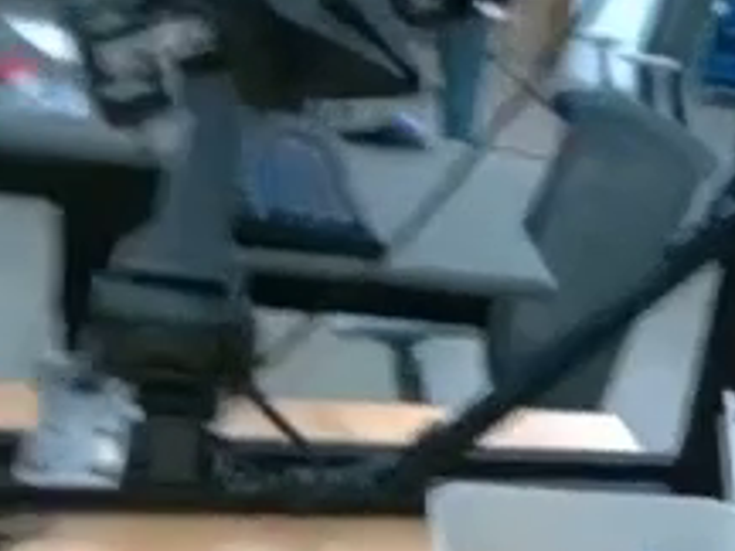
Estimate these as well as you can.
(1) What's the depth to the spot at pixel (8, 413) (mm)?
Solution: 814 mm.
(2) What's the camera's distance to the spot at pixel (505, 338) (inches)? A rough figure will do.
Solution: 42 in.
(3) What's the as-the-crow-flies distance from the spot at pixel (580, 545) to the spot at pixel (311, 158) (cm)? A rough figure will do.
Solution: 66 cm.
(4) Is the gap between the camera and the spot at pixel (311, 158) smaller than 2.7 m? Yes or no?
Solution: Yes.
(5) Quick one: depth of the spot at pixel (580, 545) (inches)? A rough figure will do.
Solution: 25 in.
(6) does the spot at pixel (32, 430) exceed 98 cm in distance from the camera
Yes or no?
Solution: No.
